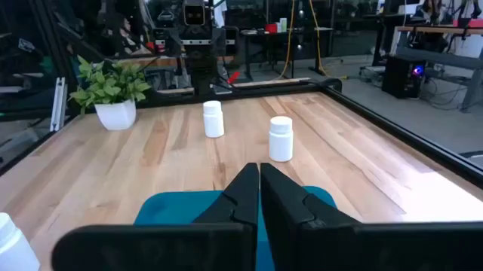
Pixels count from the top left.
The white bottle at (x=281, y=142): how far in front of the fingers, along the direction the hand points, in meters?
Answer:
0.279 m forward.
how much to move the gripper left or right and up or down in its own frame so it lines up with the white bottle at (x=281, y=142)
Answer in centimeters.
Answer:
5.8 cm to the right, 10.0 cm down.
